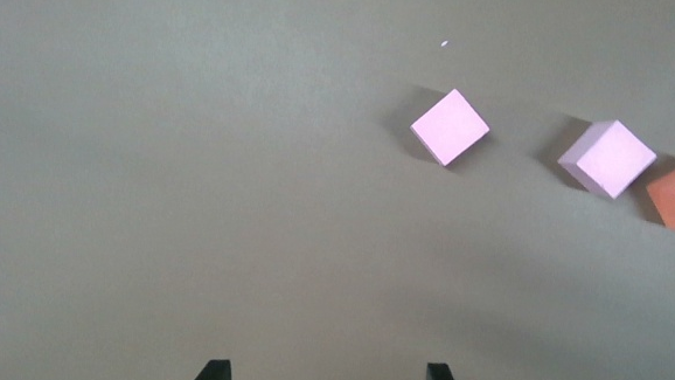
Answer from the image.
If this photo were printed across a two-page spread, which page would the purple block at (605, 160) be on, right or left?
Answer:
right
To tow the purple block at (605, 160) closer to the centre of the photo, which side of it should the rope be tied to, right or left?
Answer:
left
